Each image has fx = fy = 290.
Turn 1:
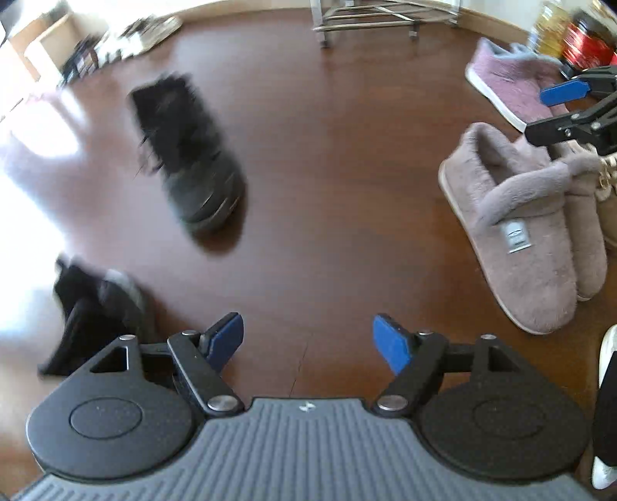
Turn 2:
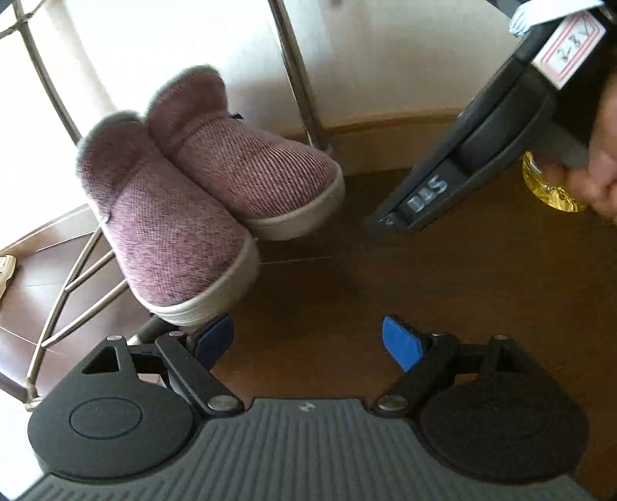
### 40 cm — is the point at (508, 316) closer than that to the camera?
yes

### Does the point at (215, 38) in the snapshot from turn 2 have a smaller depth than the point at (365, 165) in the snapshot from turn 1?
yes

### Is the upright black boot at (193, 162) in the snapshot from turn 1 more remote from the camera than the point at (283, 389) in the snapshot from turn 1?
yes

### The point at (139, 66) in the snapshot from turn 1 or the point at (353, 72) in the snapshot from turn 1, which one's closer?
the point at (353, 72) in the snapshot from turn 1

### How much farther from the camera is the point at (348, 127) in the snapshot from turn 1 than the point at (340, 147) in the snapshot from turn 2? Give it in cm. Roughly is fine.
11 cm

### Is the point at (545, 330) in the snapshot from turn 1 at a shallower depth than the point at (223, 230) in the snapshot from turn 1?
yes

